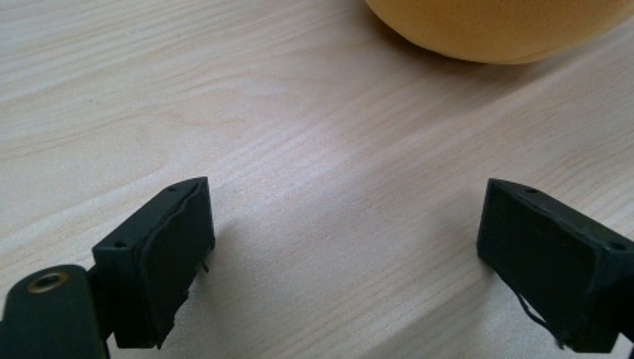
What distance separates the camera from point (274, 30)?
0.491ft

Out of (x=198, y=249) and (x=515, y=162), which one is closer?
(x=198, y=249)

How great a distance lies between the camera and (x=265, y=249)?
4.05 inches

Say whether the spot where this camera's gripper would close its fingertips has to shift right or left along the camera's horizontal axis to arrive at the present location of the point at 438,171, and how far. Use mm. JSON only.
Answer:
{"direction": "right", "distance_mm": 34}

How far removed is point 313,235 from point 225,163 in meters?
0.042

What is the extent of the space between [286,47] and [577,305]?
0.134 metres

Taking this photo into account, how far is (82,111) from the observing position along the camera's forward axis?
129 millimetres

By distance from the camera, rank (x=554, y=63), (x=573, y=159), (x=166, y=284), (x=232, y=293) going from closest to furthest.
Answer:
(x=166, y=284), (x=232, y=293), (x=573, y=159), (x=554, y=63)

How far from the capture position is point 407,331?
0.301 feet

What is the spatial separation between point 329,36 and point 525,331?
5.24 inches

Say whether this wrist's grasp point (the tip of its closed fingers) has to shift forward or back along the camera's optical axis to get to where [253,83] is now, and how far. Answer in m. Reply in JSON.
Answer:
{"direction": "forward", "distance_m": 0.021}

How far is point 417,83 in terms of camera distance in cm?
13.4

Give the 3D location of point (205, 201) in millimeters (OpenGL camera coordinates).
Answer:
(-29, -6, -86)

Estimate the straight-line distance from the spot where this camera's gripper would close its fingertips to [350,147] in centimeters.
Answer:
2.1

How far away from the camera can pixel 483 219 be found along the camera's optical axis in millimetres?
88

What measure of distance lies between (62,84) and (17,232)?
0.065m

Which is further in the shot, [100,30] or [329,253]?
[100,30]

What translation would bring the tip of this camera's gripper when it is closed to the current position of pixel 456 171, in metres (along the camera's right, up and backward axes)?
(0.040, 0.010, -0.002)

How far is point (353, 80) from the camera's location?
0.135 metres

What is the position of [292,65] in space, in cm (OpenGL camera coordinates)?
(-1.1, 4.9, -13.9)

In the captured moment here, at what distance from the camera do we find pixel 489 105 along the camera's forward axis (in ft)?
0.422

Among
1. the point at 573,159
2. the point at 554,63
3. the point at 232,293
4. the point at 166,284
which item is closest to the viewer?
the point at 166,284

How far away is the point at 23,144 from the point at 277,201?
0.330ft

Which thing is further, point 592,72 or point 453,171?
point 592,72

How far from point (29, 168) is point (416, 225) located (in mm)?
139

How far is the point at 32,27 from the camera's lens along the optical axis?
15.2cm

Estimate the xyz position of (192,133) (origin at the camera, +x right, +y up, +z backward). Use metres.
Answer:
(-0.048, 0.017, -0.123)
